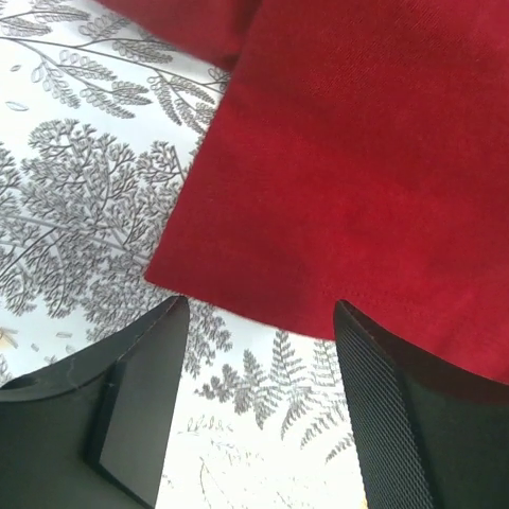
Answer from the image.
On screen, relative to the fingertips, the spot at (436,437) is lower.
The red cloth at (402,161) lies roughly 72 millimetres from the fingertips.
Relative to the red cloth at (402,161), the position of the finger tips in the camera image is lower.
